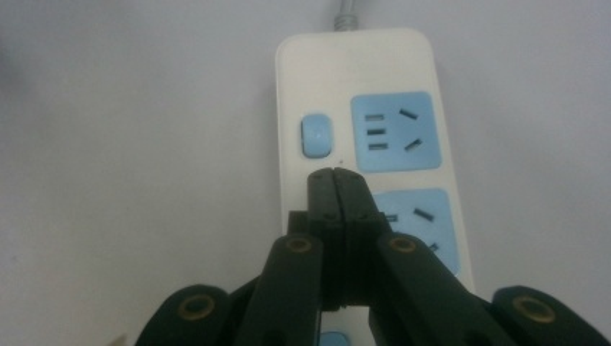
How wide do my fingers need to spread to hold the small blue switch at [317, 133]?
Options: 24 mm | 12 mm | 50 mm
12 mm
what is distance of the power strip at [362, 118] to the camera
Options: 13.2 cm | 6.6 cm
13.2 cm
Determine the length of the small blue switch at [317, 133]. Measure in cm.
1.9 cm
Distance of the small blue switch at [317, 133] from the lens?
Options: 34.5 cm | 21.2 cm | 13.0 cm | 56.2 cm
13.0 cm
